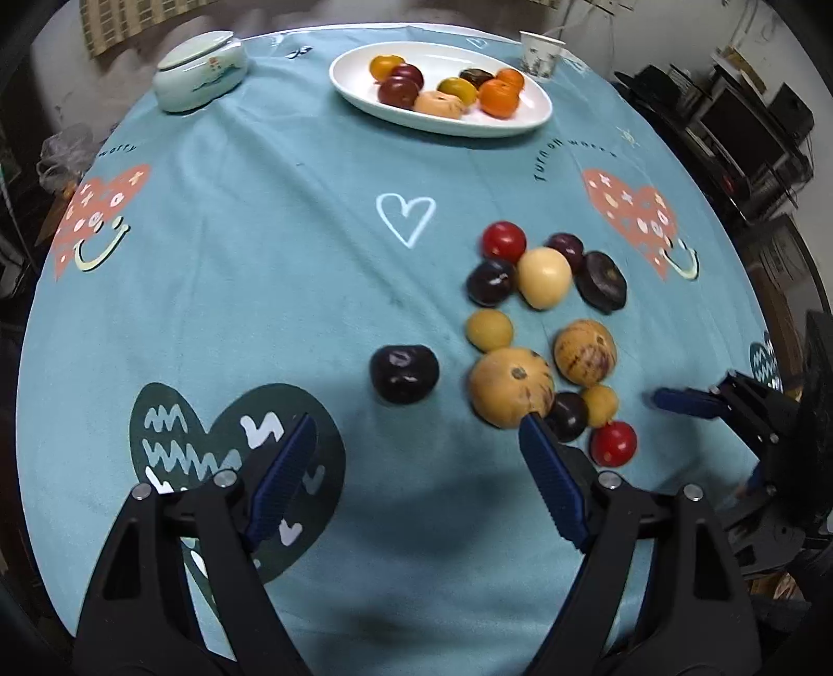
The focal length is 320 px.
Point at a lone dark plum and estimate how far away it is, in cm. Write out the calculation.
Pixel: (405, 373)
Edges: (370, 375), (439, 375)
Size in pixels = 439 - 370 = 69 px
Physical size ≈ 3.4 cm
Distance = focal length × physical size / size in pixels = 320 × 3.4 / 69 = 15.8 cm
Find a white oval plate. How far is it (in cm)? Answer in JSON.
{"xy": [521, 128], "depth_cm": 24.0}
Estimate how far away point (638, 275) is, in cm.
23.5
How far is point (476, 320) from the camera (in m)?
0.179
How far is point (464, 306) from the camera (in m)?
0.196
